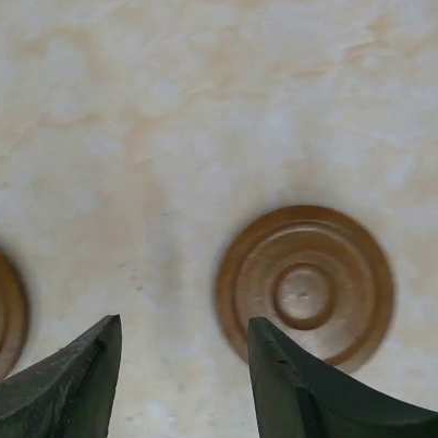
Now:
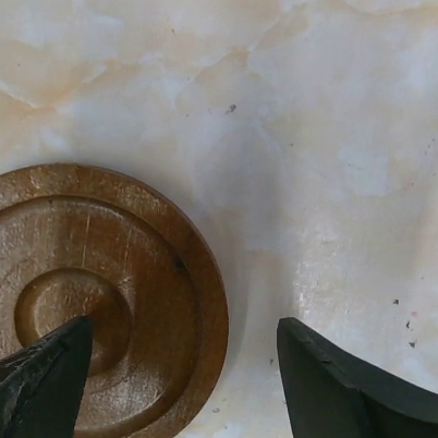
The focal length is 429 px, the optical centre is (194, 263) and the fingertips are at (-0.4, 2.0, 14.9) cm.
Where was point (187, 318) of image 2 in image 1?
out of view
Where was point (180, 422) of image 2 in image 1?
[7, 360]
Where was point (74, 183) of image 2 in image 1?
out of view
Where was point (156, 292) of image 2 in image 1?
out of view
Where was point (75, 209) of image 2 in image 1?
out of view
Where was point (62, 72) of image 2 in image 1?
out of view
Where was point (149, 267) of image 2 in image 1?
out of view
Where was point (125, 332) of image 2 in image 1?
out of view
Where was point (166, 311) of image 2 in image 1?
out of view
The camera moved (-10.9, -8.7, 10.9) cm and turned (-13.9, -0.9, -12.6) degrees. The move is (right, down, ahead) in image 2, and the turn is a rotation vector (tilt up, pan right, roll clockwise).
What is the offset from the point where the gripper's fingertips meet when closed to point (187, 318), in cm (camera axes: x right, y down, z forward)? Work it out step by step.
Match in image 1: out of view, so can't triangulate
Depth by eye ≈ 14.8 cm
Right of the camera = (x - centre x) × depth / focal length = (187 - 194) × 14.8 / 429 = -0.2 cm
Down from the camera = (y - centre y) × depth / focal length = (318 - 263) × 14.8 / 429 = 1.9 cm
From the fingertips = (right, down, depth) - fingertips = (-0.2, 1.9, 14.8) - (-0.4, 2.0, 14.9) = (0.2, -0.1, -0.1) cm
If I closed now, would that point be between the fingertips? yes
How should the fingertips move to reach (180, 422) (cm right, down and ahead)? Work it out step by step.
Match in image 1: (7, 360)
Lens distortion: small
Corrected for the turn = (7, 360) rotated by (13.9, 0.9, 12.6) degrees = (12, 214)
Disparity in y = 214 - 422 = -208 px
Pixels from centre = 214 - 263 = -49 px
Depth = (focal length × move down - pixels from centre × move ahead) / disparity = (429 × (-8.7) - (-49) × 10.9) / (-208) = (-3732.3 - (-534.1)) / (-208) = -3198.2 / (-208) = 15.4 cm
Right of the camera = (x - centre x) × depth / focal length = (180 - 194) × 15.4 / 429 = -0.5 cm
Down from the camera = (y - centre y) × depth / focal length = (422 - 263) × 15.4 / 429 = 5.7 cm
From the fingertips = (right, down, depth) - fingertips = (-0.5, 5.7, 15.4) - (-0.4, 2.0, 14.9) = (-0.1, 3.7, 0.5) cm
If I closed now, would that point be between the fingertips? no
